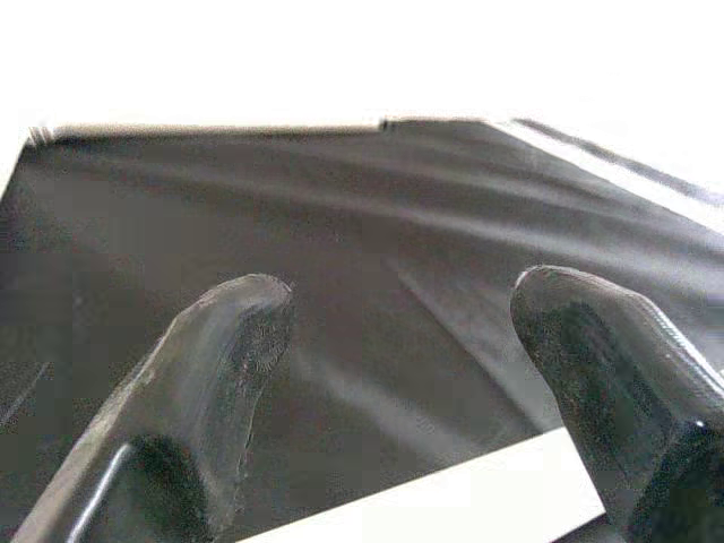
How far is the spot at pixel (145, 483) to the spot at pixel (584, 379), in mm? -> Straight line: 66 millimeters.
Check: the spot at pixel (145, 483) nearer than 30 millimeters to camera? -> No.
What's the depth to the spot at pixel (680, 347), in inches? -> The spot at pixel (680, 347) sits about 2.5 inches away.
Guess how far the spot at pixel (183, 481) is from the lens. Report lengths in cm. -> Estimated at 6.1 centimeters.
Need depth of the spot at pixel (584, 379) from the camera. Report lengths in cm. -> Roughly 7.4 centimeters from the viewpoint.
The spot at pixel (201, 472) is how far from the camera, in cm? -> 6.2 centimeters from the camera.
